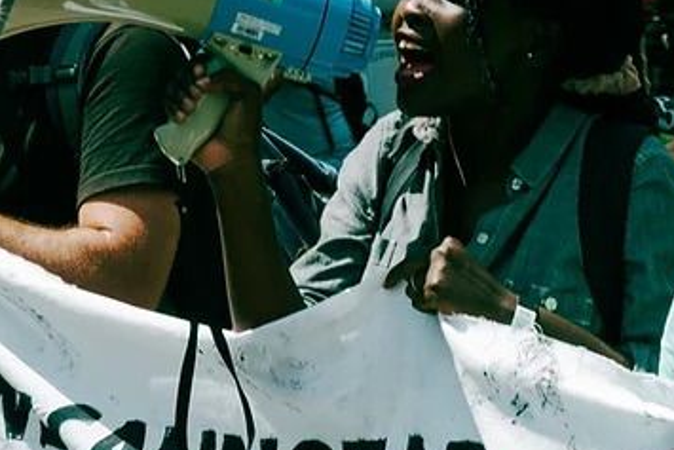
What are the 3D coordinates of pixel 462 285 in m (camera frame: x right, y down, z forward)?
(0.16, 0.08, 2.90)

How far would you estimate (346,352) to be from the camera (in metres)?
3.04

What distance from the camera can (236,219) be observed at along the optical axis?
317 cm

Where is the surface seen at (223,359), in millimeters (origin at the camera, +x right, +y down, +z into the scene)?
(-156, 184, 3172)

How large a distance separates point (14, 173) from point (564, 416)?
1.03 metres

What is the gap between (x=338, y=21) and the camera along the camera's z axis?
3129 millimetres

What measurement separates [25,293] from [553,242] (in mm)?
810

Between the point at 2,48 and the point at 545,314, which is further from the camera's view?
the point at 2,48

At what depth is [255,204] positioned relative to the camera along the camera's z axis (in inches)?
125

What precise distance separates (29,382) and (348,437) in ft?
2.00

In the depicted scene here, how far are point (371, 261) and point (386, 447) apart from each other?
36 centimetres

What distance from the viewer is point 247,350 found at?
10.3 ft

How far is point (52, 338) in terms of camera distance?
338 cm

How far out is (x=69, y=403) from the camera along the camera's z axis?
11.0 feet

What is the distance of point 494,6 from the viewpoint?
10.3 ft

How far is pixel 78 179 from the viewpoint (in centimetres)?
338

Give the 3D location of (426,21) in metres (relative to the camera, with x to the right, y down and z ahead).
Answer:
(0.12, -0.28, 3.15)

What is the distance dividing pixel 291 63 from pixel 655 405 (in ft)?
2.53

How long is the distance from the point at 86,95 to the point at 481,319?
0.78 metres

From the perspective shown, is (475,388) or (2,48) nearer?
(475,388)
